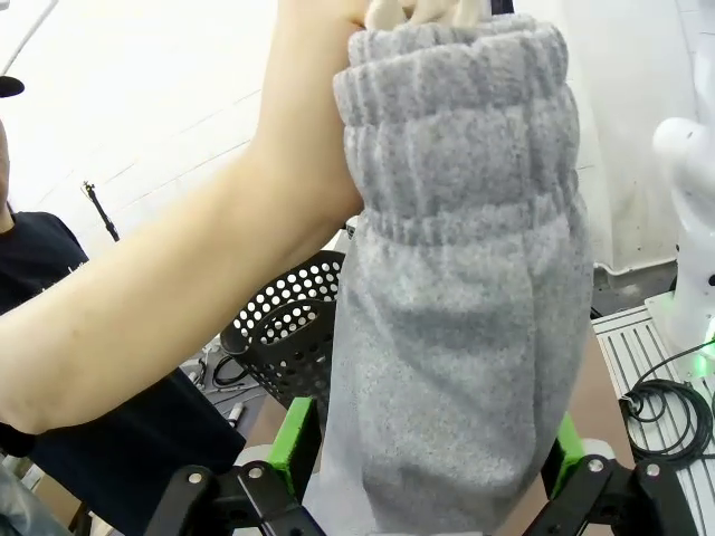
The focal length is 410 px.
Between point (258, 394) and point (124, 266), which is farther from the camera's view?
point (258, 394)

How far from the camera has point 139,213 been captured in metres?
2.06

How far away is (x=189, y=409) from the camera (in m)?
0.60

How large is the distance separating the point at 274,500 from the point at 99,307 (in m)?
0.12

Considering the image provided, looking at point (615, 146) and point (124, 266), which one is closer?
point (124, 266)

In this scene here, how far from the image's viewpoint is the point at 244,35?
1.49m

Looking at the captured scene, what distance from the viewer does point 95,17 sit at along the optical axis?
1452 mm

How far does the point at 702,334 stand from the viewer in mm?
505

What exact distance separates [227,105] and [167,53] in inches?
16.59

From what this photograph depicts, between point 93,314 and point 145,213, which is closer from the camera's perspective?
point 93,314

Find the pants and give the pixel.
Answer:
(464, 303)

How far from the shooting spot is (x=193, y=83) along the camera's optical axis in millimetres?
1625

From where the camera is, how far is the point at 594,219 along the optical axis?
5.211 feet

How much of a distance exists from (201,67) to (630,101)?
1865mm

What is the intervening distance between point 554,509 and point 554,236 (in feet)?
0.21

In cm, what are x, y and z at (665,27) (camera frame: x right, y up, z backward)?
(124.1, 98.6, -104.7)

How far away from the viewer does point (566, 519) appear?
67 mm

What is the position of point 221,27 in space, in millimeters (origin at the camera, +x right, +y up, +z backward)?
(-589, 1071, -1471)
